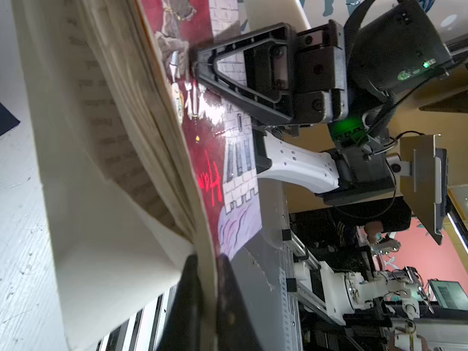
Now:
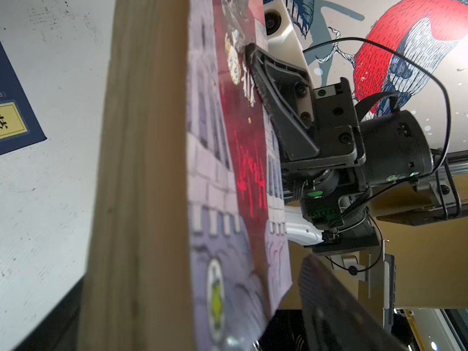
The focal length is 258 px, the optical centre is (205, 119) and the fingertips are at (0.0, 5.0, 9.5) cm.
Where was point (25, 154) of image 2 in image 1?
[6, 144]
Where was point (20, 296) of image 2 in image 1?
[49, 286]
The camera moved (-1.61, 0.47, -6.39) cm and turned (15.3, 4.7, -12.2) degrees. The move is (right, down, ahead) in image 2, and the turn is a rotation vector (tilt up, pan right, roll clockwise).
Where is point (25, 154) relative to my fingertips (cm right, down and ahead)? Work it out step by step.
In image 1: (6, 144)
Lens distortion: small
Without the rotation = (6, 144) rotated by (-15.3, -4.7, 12.2) degrees = (-48, 169)
Disparity in x = -48 - 25 = -73 px
Pixels from centre = -48 - 205 = -253 px
Depth = (focal length * move right - pixels from centre * move ahead) / disparity = (258 * (-1.61) - (-253) * (-6.39)) / (-73) = (-415.38 - 1616.67) / (-73) = -2032.05 / (-73) = 27.8 cm
Right of the camera ~ -19.4 cm
Down from the camera ~ 3.6 cm
Offset = (right, down, depth) - fingertips = (-19.4, 3.6, 27.8) - (0.0, 5.0, 9.5) = (-19.4, -1.4, 18.3) cm
If I closed now, would that point be between the fingertips? no
